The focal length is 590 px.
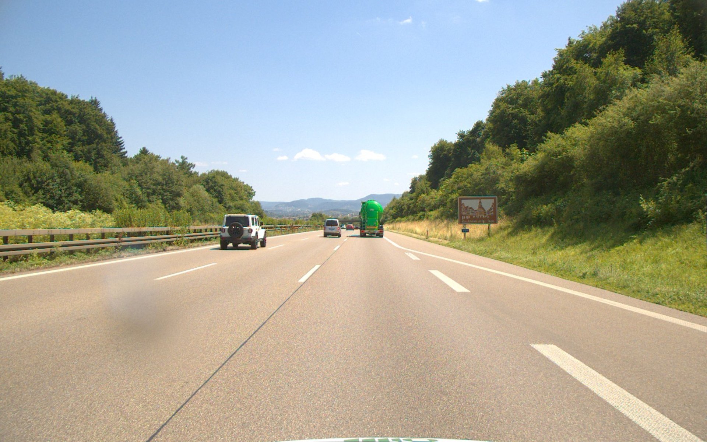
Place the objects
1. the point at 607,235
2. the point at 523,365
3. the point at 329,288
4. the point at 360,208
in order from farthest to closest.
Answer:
1. the point at 360,208
2. the point at 607,235
3. the point at 329,288
4. the point at 523,365

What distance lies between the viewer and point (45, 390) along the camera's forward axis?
5.44 meters

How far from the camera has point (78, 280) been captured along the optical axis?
49.8ft

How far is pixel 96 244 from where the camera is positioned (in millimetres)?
22878

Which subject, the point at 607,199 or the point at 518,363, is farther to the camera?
the point at 607,199

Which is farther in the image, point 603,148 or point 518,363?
point 603,148

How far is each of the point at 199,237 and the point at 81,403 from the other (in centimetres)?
3301

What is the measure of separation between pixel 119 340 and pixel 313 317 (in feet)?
10.1

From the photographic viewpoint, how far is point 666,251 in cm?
1935

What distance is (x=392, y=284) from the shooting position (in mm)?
14526

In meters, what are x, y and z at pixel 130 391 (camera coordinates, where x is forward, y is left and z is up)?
(5.40, 2.08, -1.51)

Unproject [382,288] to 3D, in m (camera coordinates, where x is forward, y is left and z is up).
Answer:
(14.07, -0.54, -1.60)

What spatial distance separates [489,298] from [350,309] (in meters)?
3.23

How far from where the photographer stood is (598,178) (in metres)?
33.7

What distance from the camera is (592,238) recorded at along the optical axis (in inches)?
1060

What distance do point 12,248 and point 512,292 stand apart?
1414 centimetres

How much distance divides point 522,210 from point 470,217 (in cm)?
458

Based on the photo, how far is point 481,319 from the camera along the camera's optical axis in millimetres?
9500

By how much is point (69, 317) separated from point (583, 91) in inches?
2103

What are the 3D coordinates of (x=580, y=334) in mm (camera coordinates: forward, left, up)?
(8359, -3106, -1575)

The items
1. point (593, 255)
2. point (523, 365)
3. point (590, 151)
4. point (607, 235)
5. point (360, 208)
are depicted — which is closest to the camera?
point (523, 365)

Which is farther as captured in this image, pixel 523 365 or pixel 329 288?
pixel 329 288

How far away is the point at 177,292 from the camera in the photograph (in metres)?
12.9
